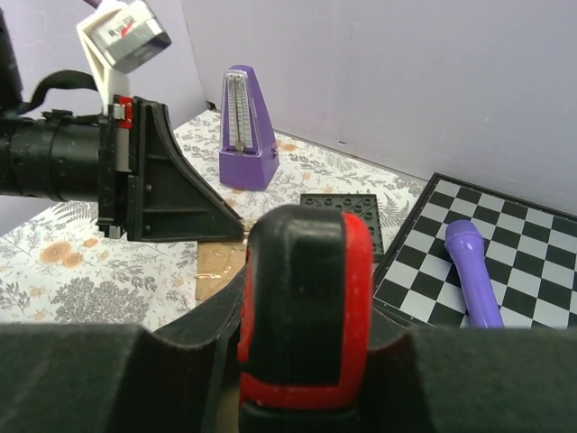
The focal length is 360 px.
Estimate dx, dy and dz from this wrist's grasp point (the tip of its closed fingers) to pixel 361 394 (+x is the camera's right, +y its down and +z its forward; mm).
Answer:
(13, 10, -91)

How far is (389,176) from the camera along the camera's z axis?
668 mm

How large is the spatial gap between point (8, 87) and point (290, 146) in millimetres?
573

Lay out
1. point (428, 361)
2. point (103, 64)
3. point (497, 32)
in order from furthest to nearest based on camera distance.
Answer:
1. point (497, 32)
2. point (103, 64)
3. point (428, 361)

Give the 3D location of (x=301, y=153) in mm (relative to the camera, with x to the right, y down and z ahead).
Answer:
(26, -138, 734)

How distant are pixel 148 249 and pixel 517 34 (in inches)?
24.27

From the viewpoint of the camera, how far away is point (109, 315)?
488 mm

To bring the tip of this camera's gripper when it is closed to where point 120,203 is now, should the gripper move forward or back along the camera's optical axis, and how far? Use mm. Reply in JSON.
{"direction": "forward", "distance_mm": 92}

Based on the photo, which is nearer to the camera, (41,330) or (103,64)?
(41,330)

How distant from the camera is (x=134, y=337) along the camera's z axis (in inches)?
1.48

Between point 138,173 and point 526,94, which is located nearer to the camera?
point 138,173

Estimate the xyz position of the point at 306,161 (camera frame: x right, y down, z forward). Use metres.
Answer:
(0.037, -0.118, 0.715)

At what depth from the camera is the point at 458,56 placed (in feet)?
1.718

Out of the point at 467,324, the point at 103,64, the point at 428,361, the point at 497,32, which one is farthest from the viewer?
the point at 497,32

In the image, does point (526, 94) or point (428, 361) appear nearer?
point (428, 361)

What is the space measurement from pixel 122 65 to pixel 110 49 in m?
0.011

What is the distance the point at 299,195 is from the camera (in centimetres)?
64.4

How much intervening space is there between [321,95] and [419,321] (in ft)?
1.557

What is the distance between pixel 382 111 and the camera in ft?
2.139

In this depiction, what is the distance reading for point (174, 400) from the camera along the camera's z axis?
5.0cm

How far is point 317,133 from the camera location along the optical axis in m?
0.773

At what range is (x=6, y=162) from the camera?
226 mm

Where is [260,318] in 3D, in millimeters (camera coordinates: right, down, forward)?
(-5, 16, 58)

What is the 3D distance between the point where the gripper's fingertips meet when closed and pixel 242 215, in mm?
473

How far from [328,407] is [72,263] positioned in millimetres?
609

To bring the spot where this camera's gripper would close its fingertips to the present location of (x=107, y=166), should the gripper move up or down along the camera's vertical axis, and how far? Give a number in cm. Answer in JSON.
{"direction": "up", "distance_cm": 5.4}

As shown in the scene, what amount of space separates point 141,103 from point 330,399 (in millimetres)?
228
